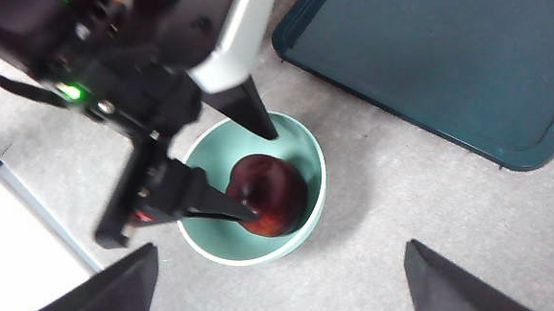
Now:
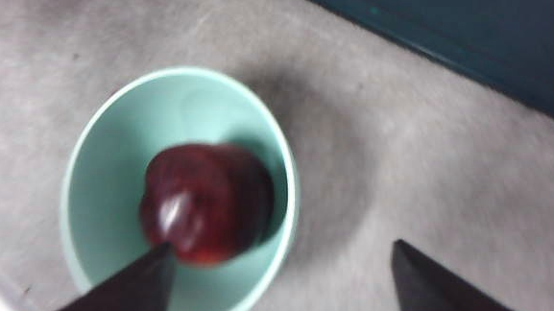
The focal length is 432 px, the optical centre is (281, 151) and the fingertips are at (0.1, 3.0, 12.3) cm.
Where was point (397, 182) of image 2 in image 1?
[387, 193]
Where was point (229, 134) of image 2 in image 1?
[284, 156]
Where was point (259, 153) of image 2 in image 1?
[300, 170]
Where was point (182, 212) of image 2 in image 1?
[256, 190]
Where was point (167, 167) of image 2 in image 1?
[247, 164]
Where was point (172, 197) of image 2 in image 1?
[249, 180]
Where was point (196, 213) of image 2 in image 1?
[264, 191]
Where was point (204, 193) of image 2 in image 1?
[270, 179]
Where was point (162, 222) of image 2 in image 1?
[242, 195]
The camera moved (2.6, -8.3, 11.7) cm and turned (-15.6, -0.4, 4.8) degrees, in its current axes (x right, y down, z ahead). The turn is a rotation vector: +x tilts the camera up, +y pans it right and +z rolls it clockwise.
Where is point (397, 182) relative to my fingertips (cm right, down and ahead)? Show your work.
Match in image 1: (387, 193)
Lens distortion: small
With the camera's turn undone = (387, 193) rotated by (15.6, 0.4, -4.8) degrees = (390, 65)
Parallax in y = 65 - 182 = -117 px
Pixels from centre = 65 - 151 = -86 px
Depth = (focal length * move down - pixels from centre * move ahead) / parallax = (432 * (-8.3) - (-86) * 11.7) / (-117) = (-3585.6 - (-1006.2)) / (-117) = -2579.4 / (-117) = 22.0 cm
Right of the camera = (x - centre x) * depth / focal length = (397 - 281) * 22.0 / 432 = 5.9 cm
Down from the camera = (y - centre y) * depth / focal length = (182 - 151) * 22.0 / 432 = 1.6 cm
From the fingertips = (right, down, depth) - fingertips = (5.9, 1.6, 22.0) - (0.1, 3.0, 12.3) = (5.8, -1.4, 9.7) cm
Would closing now pinch that exact spot? no
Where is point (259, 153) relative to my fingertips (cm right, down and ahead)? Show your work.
Match in image 1: (300, 170)
Lens distortion: small
With the camera's turn undone = (300, 170) rotated by (15.6, 0.4, -4.8) degrees = (300, 49)
Parallax in y = 49 - 153 = -104 px
Pixels from centre = 49 - 151 = -102 px
Depth = (focal length * move down - pixels from centre * move ahead) / parallax = (432 * (-8.3) - (-102) * 11.7) / (-104) = (-3585.6 - (-1193.4)) / (-104) = -2392.2 / (-104) = 23.0 cm
Right of the camera = (x - centre x) * depth / focal length = (259 - 281) * 23.0 / 432 = -1.2 cm
Down from the camera = (y - centre y) * depth / focal length = (153 - 151) * 23.0 / 432 = 0.1 cm
From the fingertips = (right, down, depth) - fingertips = (-1.2, 0.1, 23.0) - (0.1, 3.0, 12.3) = (-1.3, -2.9, 10.7) cm
Would closing now pinch that exact spot? no
